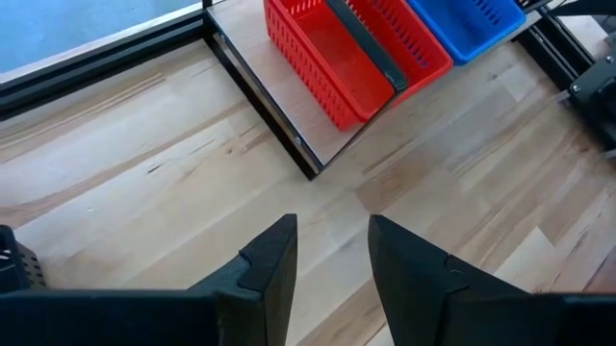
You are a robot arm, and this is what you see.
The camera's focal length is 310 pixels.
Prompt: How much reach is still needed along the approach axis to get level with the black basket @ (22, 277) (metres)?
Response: roughly 0.078 metres

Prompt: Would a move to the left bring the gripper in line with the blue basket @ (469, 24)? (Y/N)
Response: N

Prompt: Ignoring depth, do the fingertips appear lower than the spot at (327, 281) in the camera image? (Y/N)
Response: N

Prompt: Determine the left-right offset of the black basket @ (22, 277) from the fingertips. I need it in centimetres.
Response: 20.8 centimetres to the left

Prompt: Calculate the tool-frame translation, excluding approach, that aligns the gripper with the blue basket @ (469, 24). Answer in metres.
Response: 0.177 metres to the right, 0.100 metres up

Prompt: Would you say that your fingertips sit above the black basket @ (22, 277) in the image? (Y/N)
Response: Y

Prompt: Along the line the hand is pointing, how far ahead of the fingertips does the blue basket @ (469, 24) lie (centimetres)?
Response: roughly 31.0 centimetres

